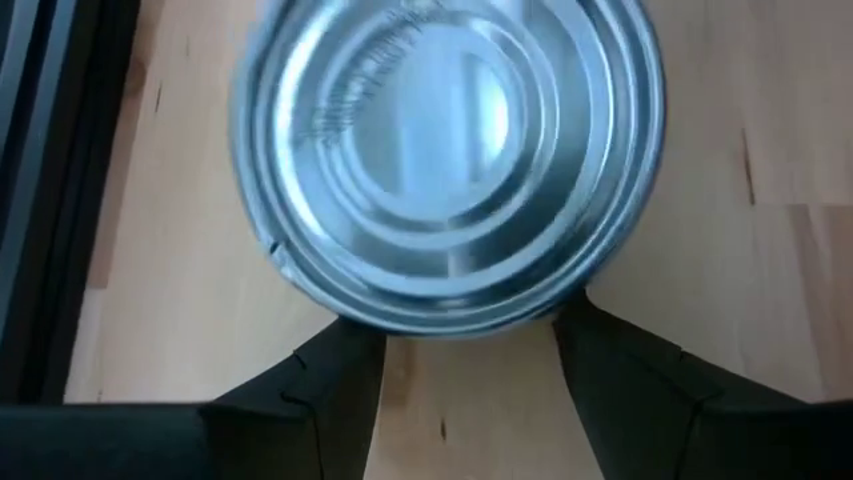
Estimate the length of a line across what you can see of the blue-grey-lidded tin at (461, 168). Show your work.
Physical size: about 7.2 cm
Endpoints: (236, 168), (655, 168)
Size in the image = 655 - 236 = 419 px
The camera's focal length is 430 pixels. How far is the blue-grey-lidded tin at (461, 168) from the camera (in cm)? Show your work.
Distance from the camera = focal length * physical size / size in the image = 430 * 7.2 / 419 = 7.4 cm
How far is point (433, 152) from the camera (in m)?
0.07
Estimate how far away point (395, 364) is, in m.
0.11
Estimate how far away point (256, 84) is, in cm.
7.8
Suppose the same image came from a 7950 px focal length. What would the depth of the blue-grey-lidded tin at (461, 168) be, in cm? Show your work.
Distance from the camera = focal length * physical size / size in the image = 7950 * 7.2 / 419 = 136.6 cm
